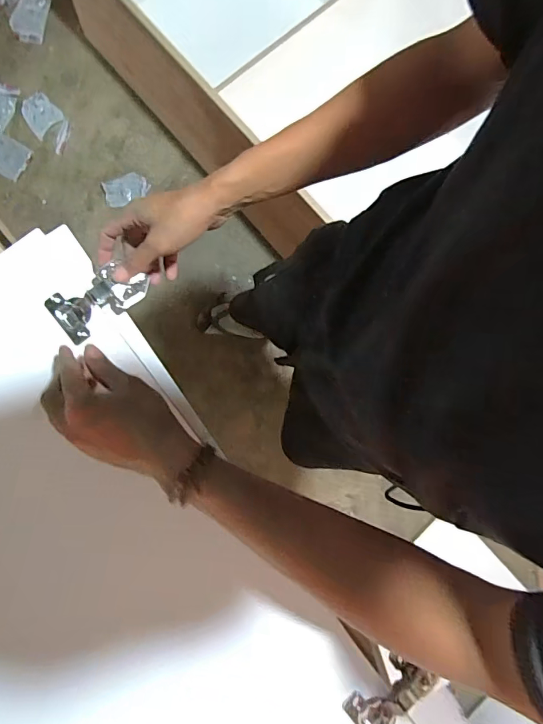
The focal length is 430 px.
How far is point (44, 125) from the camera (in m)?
1.488
